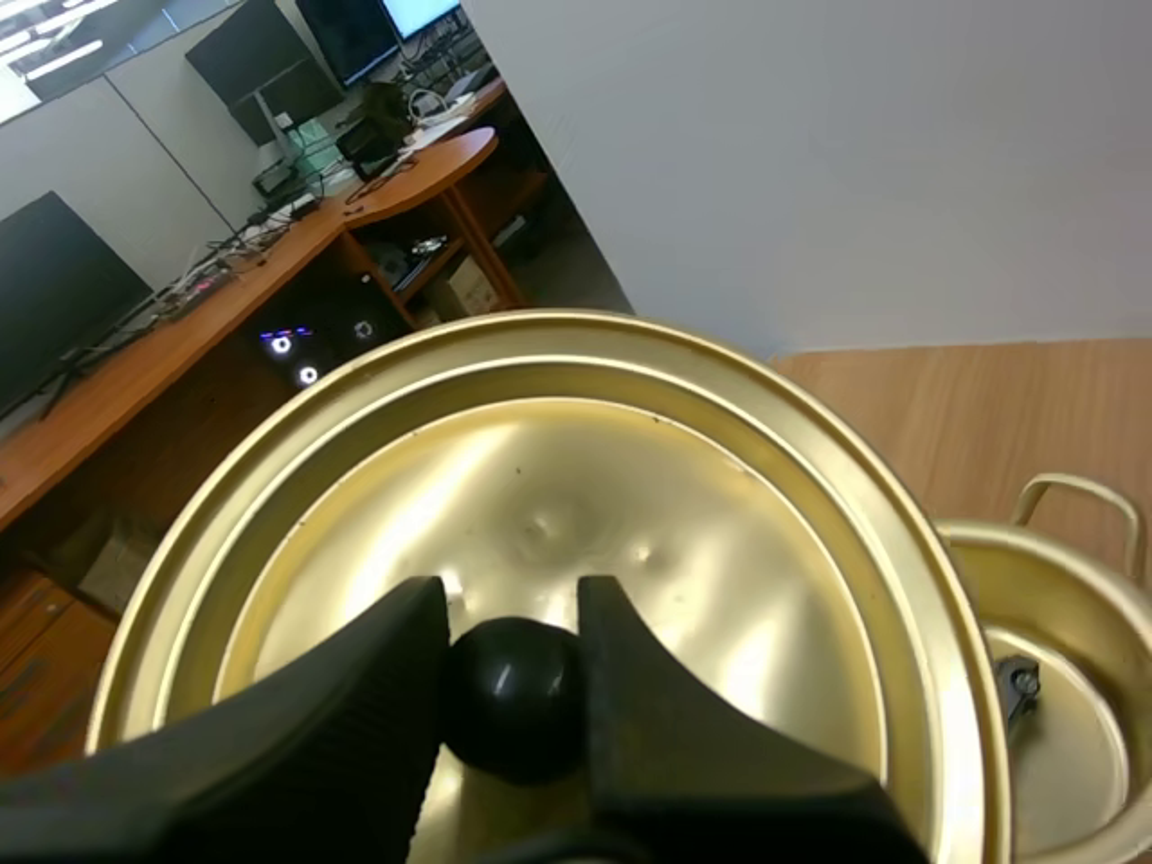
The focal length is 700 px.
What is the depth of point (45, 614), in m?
1.684
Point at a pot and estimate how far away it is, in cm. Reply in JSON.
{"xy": [1050, 603], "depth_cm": 32.3}
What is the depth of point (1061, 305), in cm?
48.1
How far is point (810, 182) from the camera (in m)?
0.499
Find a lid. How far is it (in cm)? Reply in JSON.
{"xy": [510, 458], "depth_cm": 16.5}
